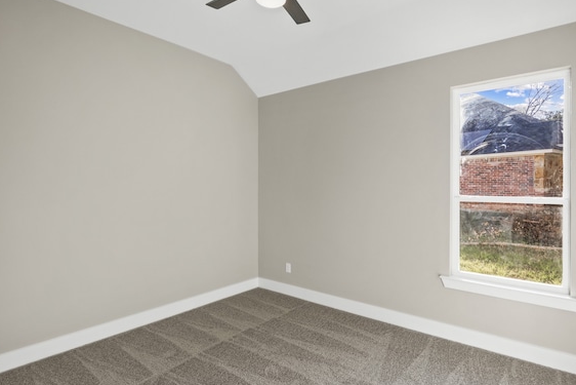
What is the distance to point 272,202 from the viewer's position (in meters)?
4.32

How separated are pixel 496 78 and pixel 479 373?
231cm

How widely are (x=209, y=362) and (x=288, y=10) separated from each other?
2669 mm

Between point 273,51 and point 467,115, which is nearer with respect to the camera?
point 467,115

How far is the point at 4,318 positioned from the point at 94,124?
5.34 feet

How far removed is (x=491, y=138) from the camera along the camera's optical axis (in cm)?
281

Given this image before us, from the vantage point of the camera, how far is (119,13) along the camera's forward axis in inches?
115

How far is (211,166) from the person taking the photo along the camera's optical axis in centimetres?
391

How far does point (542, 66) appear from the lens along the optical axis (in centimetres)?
247

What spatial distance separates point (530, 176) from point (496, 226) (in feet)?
1.60

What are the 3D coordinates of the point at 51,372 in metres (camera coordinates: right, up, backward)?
(-1.73, -1.31, -2.50)

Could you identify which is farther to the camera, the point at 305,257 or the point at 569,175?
the point at 305,257

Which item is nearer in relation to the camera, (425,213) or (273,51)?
(425,213)

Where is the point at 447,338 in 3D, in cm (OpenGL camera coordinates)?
(142, -130, -293)

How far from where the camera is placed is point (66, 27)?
2.76 metres

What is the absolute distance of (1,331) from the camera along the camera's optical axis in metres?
2.50

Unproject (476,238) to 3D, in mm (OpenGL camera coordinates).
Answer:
(1668, -408, -2888)

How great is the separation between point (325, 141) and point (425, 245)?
1.56 metres

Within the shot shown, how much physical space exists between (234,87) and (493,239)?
3.26m

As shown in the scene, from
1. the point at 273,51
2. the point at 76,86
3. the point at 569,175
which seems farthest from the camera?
the point at 273,51

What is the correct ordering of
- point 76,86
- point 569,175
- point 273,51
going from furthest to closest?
point 273,51 → point 76,86 → point 569,175

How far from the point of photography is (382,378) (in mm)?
2383

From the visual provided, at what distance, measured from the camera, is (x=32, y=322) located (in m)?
2.64
